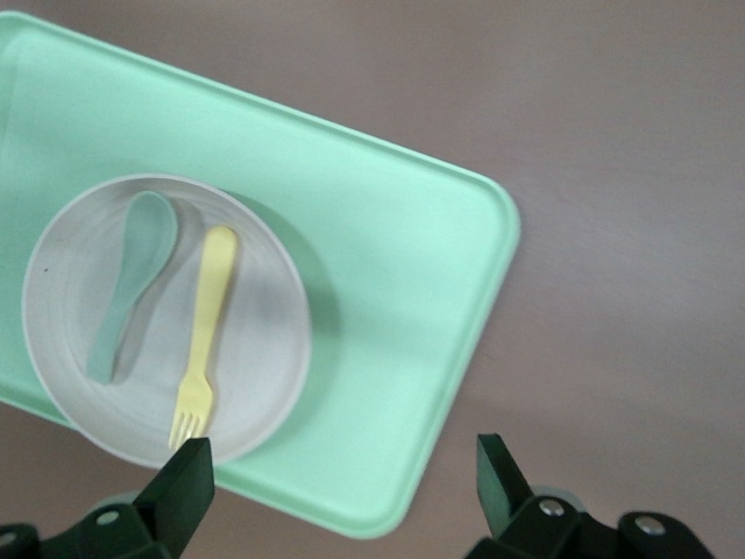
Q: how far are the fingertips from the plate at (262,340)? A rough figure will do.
Distance is 16 cm.
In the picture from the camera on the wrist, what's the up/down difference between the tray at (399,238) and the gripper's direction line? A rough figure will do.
About 7 cm up.
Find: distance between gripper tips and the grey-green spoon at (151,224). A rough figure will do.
Estimated at 22 cm.
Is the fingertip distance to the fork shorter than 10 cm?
no
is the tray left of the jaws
no
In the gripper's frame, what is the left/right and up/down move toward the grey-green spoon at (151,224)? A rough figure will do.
The gripper should go 14 cm left and 8 cm up.
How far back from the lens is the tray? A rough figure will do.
About 30 cm from the camera.
